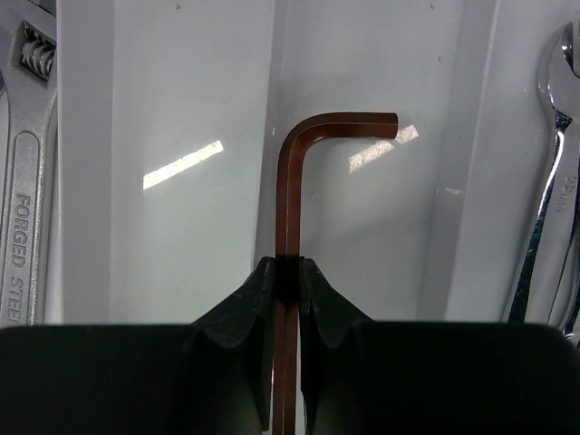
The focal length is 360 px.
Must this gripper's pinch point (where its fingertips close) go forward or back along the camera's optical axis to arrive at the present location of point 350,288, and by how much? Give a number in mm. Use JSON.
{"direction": "forward", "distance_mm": 24}

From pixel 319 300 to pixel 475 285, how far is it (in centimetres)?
11.0

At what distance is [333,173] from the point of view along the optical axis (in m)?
0.165

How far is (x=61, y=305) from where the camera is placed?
0.157 metres

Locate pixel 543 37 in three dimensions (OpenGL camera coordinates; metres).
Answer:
(0.109, 0.076, -0.149)

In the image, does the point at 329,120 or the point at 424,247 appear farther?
the point at 424,247

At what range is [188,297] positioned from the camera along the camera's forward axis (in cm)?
18.0

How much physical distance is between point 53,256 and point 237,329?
0.154 meters

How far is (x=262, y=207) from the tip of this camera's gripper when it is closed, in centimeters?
3.4

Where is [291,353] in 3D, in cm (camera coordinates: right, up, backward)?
(0.2, -5.2, -13.5)

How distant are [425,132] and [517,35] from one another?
54mm

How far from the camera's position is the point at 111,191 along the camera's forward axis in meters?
0.175

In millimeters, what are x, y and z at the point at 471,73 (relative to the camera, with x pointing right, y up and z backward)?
(81, 62, -154)

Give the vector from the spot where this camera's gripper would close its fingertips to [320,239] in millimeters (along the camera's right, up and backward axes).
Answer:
(16, 10, -22)

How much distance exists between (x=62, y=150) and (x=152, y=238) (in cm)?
5.6

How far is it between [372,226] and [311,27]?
9.3cm

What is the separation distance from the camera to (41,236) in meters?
0.179

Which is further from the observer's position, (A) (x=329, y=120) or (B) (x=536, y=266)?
(B) (x=536, y=266)

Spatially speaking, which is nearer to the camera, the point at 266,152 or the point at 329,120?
the point at 329,120

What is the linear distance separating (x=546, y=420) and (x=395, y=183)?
0.467 ft

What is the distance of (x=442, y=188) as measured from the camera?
0.535 ft

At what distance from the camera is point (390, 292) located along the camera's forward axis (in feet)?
0.566

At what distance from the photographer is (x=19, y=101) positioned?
0.167 meters

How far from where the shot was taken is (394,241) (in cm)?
16.9

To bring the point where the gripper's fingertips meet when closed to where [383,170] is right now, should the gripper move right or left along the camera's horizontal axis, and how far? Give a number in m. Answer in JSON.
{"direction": "right", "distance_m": 0.044}
